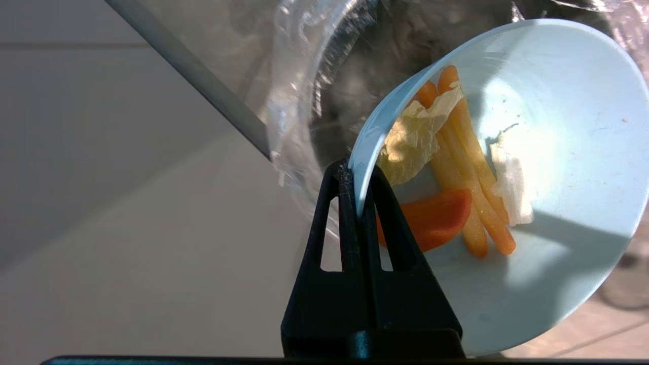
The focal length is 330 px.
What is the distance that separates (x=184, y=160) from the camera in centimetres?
40.7

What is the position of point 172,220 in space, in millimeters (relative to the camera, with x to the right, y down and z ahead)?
(-156, 32, 337)

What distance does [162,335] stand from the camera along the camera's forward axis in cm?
26.0

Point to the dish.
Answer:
[568, 223]

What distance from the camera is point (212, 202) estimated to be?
1.281 feet

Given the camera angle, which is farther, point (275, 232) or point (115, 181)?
point (275, 232)

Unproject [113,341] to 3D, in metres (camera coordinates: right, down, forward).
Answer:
(-0.152, 0.110, 0.237)

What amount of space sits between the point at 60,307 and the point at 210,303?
0.365 ft

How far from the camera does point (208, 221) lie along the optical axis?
0.367 m

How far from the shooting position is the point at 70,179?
0.969 ft

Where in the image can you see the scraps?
(456,162)

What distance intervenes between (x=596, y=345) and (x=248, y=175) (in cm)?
62.8

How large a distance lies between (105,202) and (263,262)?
0.169m

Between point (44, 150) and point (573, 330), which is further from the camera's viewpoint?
point (573, 330)

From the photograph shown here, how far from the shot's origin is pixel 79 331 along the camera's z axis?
8.95 inches

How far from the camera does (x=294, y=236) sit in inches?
17.54

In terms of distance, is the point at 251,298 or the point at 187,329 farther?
the point at 251,298

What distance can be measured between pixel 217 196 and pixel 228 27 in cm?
30.8

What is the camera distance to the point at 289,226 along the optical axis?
455 millimetres
